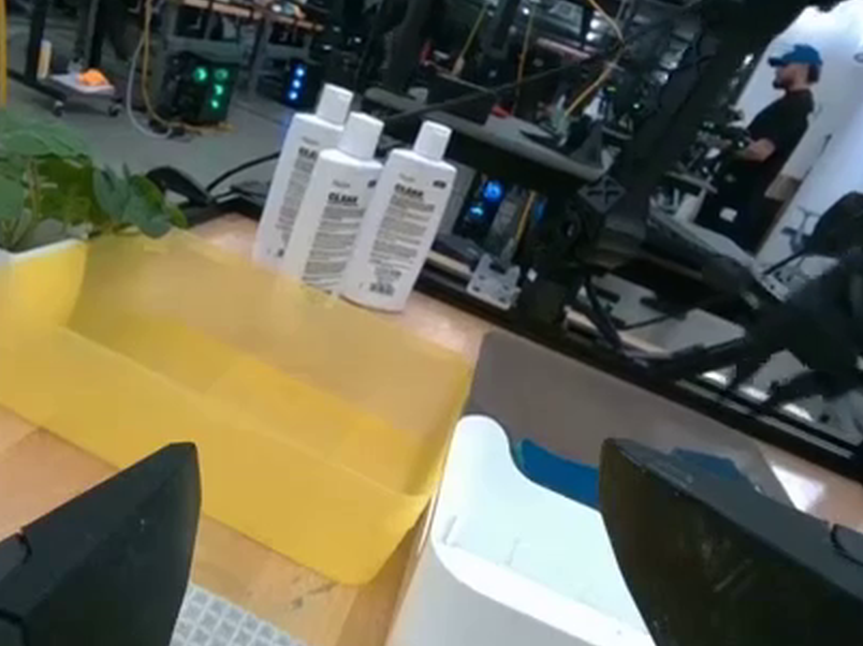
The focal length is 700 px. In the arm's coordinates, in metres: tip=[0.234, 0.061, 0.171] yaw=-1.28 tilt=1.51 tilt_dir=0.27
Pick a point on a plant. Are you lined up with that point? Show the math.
Plant: at (5, 164)
Going straight down, the gripper lands: below the picture
Offset right in the picture ≈ -0.173 m
Offset up in the picture ≈ 0.273 m
Picture right, in the arm's axes = (cos(yaw), sin(yaw)) = (cos(-1.28), sin(-1.28)) = (0.287, -0.958)
Picture up, in the arm's axes = (-sin(yaw), cos(yaw)) = (0.958, 0.287)
Move = offset right × picture right + offset up × picture up = -0.173 × (0.287, -0.958) + 0.273 × (0.958, 0.287) = (0.212, 0.244) m
Goal = tip + move = (0.234, 0.061) + (0.212, 0.244) = (0.446, 0.305) m
Length of the move = √(0.212² + 0.244²) = 0.323 m
Lined up (within 0.02 m)? 0.323 ≥ 0.02, so no
